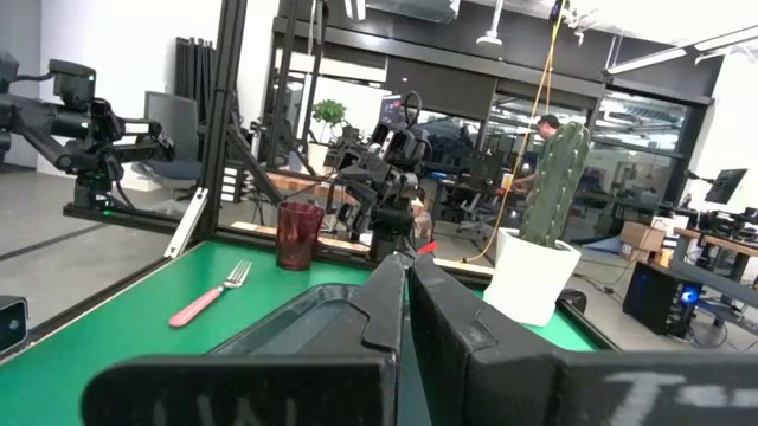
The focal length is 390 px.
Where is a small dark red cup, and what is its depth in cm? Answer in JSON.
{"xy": [301, 217], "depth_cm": 72.2}
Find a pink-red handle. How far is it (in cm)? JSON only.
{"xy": [182, 317], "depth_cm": 47.2}
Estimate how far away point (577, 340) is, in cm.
62.4
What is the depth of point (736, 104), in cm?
443.5
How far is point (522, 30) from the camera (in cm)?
476.2
